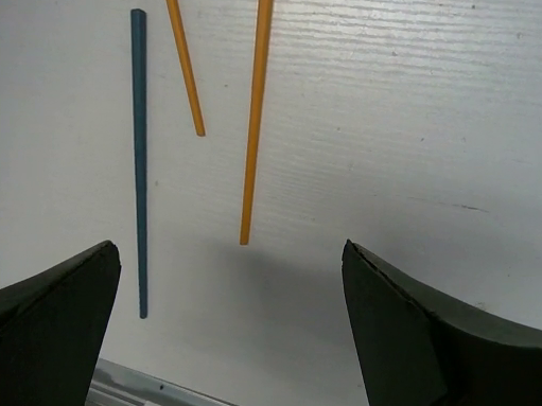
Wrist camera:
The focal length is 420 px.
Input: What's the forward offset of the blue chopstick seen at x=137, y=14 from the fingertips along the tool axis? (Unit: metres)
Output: 0.14 metres.
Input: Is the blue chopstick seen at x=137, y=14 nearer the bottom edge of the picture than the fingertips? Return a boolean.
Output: False.
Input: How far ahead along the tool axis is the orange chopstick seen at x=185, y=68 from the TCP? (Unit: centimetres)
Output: 12 centimetres.
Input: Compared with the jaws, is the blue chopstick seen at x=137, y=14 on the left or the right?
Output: Left.
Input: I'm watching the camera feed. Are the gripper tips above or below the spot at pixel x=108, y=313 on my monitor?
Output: Above.
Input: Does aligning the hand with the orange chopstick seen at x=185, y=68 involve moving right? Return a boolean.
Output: False
